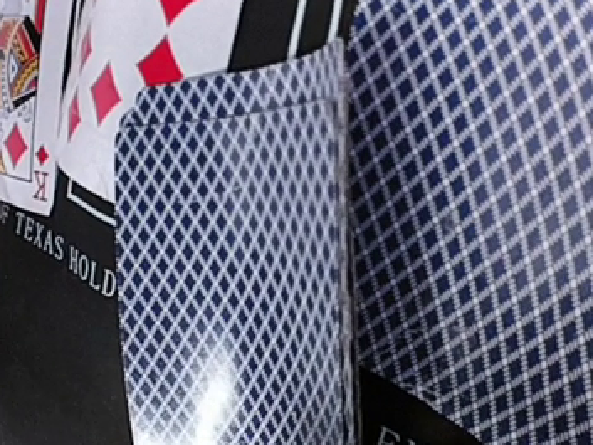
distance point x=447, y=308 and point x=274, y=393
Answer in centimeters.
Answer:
4
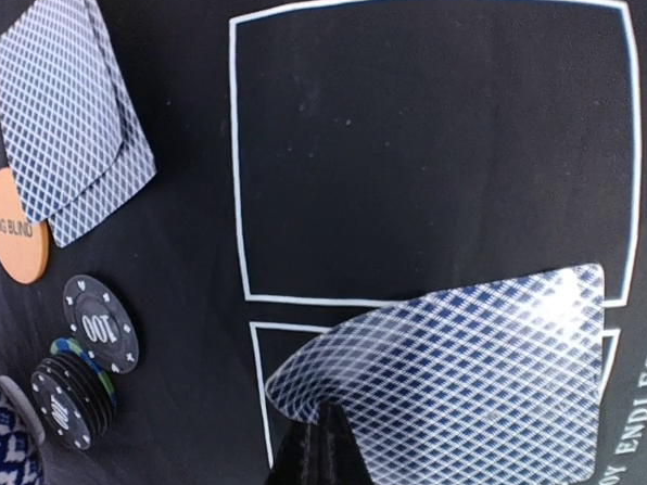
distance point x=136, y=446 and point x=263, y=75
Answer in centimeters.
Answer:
15
